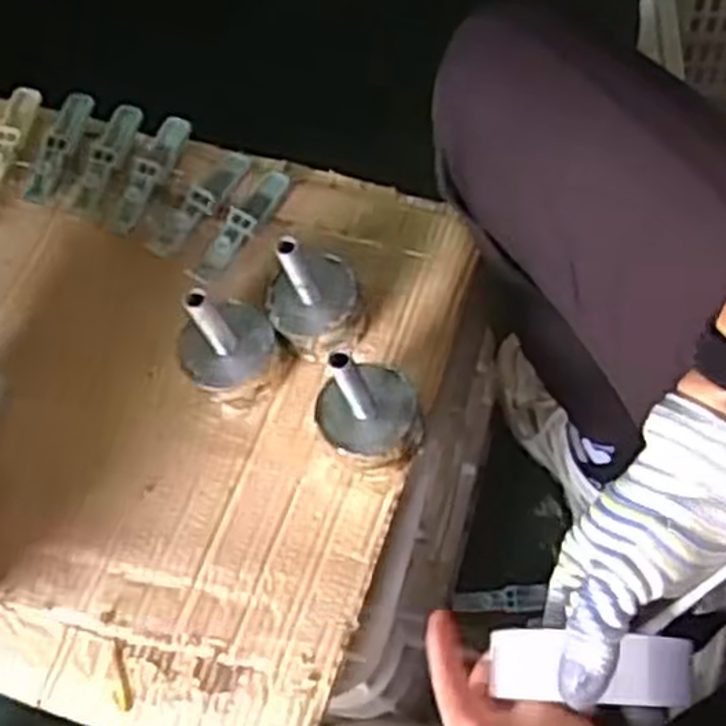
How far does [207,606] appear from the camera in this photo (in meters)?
0.61

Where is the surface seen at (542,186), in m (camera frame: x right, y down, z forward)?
(0.108, -0.107, 0.568)

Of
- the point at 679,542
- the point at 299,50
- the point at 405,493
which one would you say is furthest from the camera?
the point at 299,50

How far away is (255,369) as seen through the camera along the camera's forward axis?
640 mm

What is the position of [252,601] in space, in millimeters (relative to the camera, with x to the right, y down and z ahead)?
(-65, 144, 611)

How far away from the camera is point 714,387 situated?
1.437ft

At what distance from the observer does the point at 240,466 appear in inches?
25.71

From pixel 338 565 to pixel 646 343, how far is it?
9.28 inches

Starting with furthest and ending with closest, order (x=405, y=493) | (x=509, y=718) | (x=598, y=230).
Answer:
1. (x=405, y=493)
2. (x=598, y=230)
3. (x=509, y=718)

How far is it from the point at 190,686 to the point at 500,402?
1.546ft

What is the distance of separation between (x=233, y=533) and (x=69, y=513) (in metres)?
0.11

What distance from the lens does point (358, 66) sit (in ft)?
5.46

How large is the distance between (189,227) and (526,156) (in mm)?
283

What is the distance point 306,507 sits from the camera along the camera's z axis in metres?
0.63

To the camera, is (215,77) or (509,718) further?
(215,77)

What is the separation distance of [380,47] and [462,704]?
51.78 inches

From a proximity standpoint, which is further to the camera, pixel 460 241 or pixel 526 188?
pixel 460 241

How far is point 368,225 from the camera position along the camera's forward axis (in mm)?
725

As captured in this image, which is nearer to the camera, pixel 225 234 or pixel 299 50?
pixel 225 234

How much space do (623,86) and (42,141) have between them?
18.49 inches

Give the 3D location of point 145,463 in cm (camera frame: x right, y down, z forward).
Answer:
(-14.1, 6.5, 66.7)

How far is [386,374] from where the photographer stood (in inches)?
24.27

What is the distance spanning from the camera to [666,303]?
0.57m
